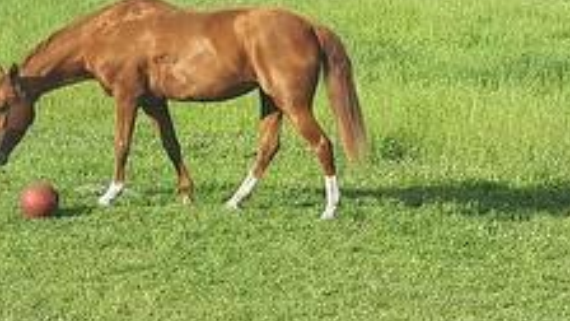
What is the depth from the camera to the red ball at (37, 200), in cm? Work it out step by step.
Edges: (19, 200), (60, 200)
Real size parallel to the image plane ≈ 28.1 cm
Size in the image = 60 − 19 = 41 px
Focal length ≈ 1540 px
Distance from the camera = focal length × real size ÷ size in the image = 1540 × 28.1 ÷ 41 = 1055.5 cm
